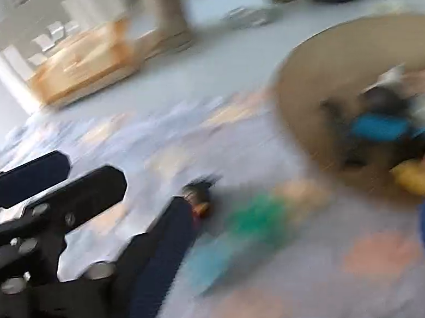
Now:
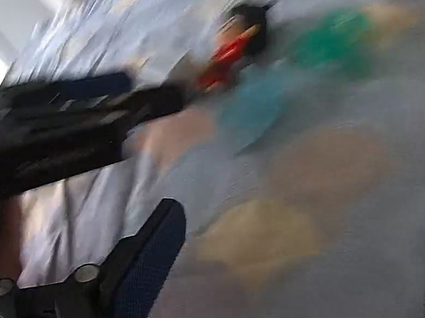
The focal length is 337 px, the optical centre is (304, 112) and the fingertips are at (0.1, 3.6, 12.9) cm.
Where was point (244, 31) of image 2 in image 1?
[197, 205]
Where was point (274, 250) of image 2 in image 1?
out of view
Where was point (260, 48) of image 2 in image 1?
[209, 215]
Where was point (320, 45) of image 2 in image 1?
[249, 223]
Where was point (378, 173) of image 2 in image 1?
[285, 316]
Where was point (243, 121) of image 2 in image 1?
[199, 273]
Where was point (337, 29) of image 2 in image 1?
[261, 210]
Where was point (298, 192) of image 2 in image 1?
out of view
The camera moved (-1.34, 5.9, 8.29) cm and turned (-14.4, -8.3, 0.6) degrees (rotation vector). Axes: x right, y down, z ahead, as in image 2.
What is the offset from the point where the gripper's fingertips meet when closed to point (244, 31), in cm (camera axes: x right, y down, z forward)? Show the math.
Match in image 1: (197, 205)
Lens distortion: too large to triangulate
Depth by eye ≈ 19.5 cm
Right of the camera ≈ -3.6 cm
Down from the camera ≈ -4.9 cm
From the fingertips = (right, down, depth) - fingertips = (-3.6, -4.9, 19.5) - (0.1, 3.6, 12.9) = (-3.7, -8.5, 6.6) cm
Would the fingertips close on that exact spot? no
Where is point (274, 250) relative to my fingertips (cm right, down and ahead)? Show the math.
Match in image 1: out of view, so can't triangulate
Depth by eye ≈ 13.5 cm
Right of the camera ≈ -1.3 cm
Down from the camera ≈ 5.9 cm
From the fingertips = (right, down, depth) - fingertips = (-1.3, 5.9, 13.5) - (0.1, 3.6, 12.9) = (-1.4, 2.3, 0.6) cm
Would the fingertips close on that exact spot? no
